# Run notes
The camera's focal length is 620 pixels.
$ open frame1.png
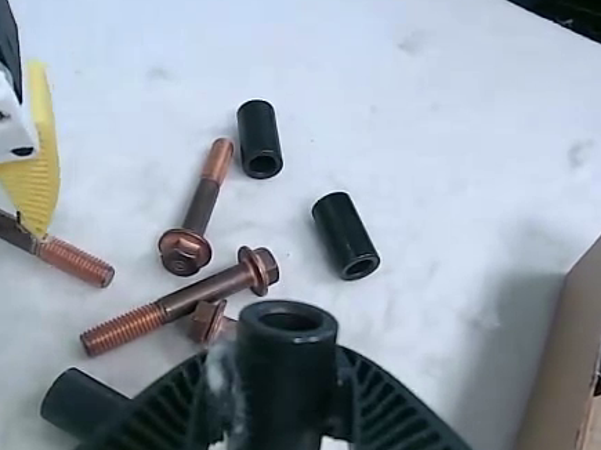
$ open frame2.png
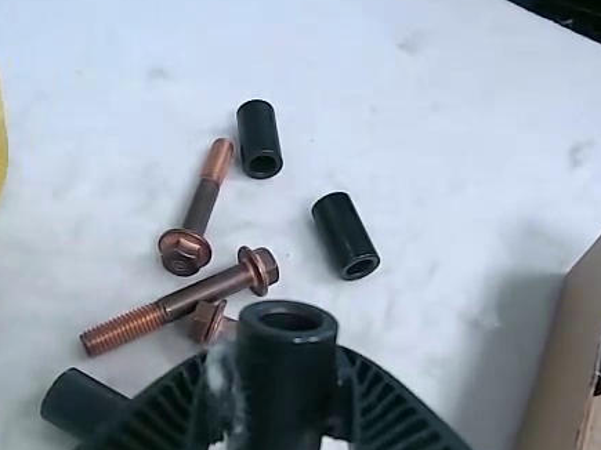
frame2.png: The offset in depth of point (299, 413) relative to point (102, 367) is -100 mm.
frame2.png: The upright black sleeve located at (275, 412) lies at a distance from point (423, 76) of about 288 mm.
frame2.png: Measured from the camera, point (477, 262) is 283 mm away.
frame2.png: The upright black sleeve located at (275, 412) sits 118 mm from the camera.
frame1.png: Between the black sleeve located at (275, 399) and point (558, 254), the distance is 221 mm.
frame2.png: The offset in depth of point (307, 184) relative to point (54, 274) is 56 mm.
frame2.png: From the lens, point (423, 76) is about 368 mm away.
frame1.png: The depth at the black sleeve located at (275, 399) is 117 mm.
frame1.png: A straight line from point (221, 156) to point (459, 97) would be 154 mm long.
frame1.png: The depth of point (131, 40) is 338 mm.
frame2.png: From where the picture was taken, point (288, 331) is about 117 mm away.
